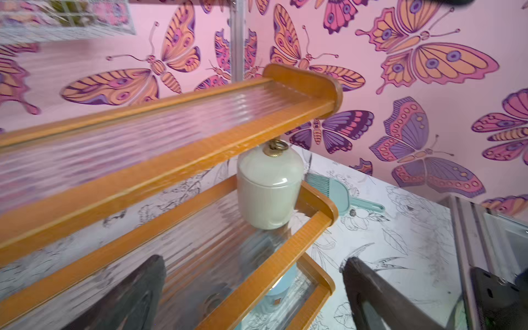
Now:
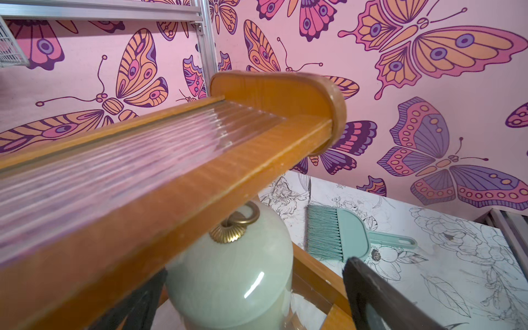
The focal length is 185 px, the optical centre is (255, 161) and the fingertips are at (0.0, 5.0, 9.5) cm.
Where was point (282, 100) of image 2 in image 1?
[310, 89]
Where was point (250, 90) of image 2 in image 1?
[292, 78]
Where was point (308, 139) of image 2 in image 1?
[319, 109]
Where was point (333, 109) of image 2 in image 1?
[336, 95]
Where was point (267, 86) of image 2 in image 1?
[303, 78]
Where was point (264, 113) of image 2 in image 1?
[298, 93]
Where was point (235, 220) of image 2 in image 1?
[276, 148]
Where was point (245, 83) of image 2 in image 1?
[290, 73]
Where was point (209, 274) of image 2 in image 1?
[263, 167]
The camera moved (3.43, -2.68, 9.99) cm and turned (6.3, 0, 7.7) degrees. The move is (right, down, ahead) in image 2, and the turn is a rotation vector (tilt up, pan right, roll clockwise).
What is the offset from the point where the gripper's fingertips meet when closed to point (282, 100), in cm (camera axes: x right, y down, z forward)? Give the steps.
Match in image 1: (310, 89)
Lens distortion: small, but non-square pixels can throw off triangulation
Estimated depth ≈ 10.6 cm
Right of the camera ≈ 1.5 cm
Down from the camera ≈ -3.3 cm
From the fingertips = (right, down, depth) − fingertips = (1.5, -3.3, 10.6) − (0.0, 5.0, 9.5) = (1.5, -8.3, 1.1) cm
Is that point where the fingertips would close? no
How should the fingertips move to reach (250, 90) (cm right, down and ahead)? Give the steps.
Match in image 1: (292, 78)
Lens distortion: small
Corrected for the turn = (292, 78) rotated by (-6.3, 0, -7.7) degrees = (281, 97)
Disparity in x = 281 − 250 = 31 px
Pixels from centre = 281 − 255 = 26 px
Depth = (focal length × move right − pixels from centre × move ahead) ÷ disparity = (185 × 3.43 − 26 × 9.99) ÷ 31 = (634.55 − 259.74) ÷ 31 = 374.81 ÷ 31 = 12.1 cm
Right of the camera ≈ -0.3 cm
Down from the camera ≈ -4.4 cm
From the fingertips = (right, down, depth) − fingertips = (-0.3, -4.4, 12.1) − (0.0, 5.0, 9.5) = (-0.3, -9.4, 2.6) cm
Is that point where the fingertips would close? no
